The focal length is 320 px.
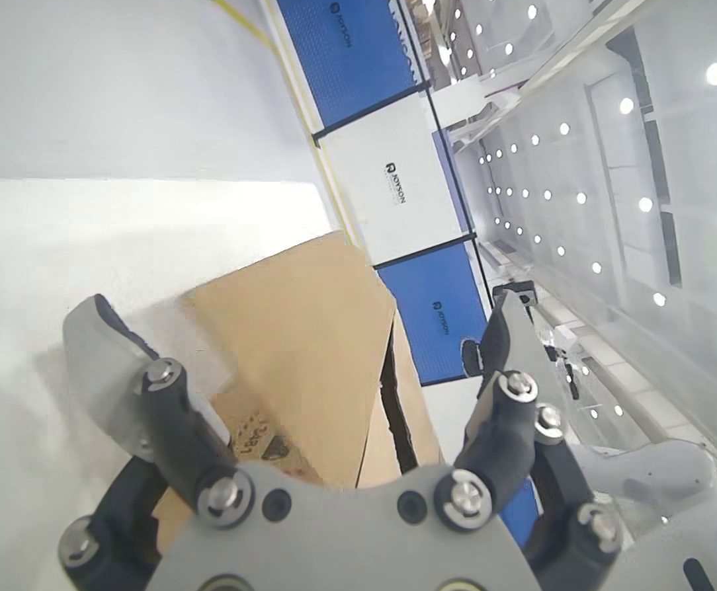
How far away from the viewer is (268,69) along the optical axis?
7.664 ft

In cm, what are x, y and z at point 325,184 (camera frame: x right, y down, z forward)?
(-31.1, -106.0, 296.1)

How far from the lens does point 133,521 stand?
0.071 meters

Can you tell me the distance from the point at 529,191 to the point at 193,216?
817.3 cm

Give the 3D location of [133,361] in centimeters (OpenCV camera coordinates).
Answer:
(-5.6, 1.7, 7.6)

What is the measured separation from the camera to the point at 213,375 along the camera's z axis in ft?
0.977

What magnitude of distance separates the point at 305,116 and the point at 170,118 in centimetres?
195.8

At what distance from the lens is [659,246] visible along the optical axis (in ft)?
15.151

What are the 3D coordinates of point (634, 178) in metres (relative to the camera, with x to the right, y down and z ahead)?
(4.197, -1.774, 4.652)

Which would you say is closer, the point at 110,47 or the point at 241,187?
the point at 241,187

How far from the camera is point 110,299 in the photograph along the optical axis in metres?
0.218

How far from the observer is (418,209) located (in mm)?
2991

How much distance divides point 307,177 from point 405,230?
1.083 m

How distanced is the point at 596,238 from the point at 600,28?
3.308 meters

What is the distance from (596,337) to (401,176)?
5663mm

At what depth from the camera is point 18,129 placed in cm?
66.6

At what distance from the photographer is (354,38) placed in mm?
2589

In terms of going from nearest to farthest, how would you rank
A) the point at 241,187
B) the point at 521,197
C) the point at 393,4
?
the point at 241,187, the point at 393,4, the point at 521,197

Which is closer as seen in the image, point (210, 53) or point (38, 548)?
point (38, 548)

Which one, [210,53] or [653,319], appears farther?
[653,319]

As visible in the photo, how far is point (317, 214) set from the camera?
0.696m

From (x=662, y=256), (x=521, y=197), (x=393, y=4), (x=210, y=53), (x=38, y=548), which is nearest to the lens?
(x=38, y=548)

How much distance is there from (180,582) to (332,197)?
3160 mm
